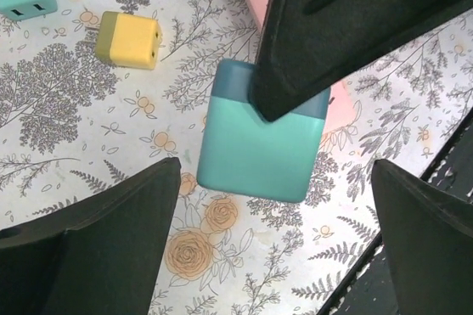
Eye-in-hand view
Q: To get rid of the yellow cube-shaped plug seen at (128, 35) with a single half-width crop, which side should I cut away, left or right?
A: Left
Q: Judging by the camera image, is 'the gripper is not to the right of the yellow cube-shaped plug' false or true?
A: False
